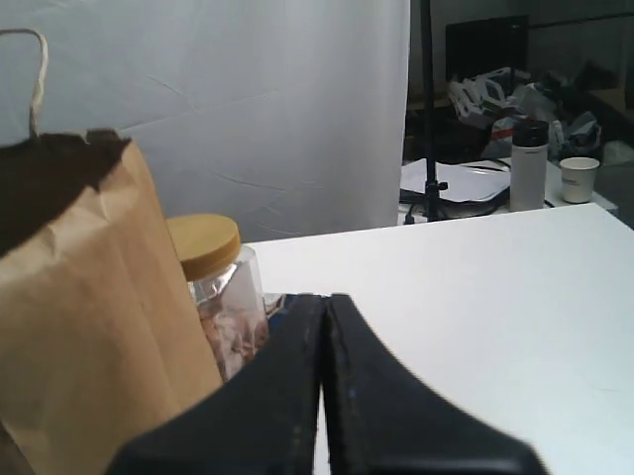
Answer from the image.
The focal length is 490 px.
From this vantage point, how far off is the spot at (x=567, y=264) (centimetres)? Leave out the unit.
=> 55.7
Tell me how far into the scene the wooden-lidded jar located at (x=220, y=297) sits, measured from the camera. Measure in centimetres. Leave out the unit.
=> 35.9
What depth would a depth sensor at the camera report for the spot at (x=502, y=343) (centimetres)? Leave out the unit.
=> 45.1
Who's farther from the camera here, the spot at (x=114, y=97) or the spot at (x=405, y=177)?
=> spot at (x=405, y=177)
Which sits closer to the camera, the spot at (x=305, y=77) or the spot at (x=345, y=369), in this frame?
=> spot at (x=345, y=369)
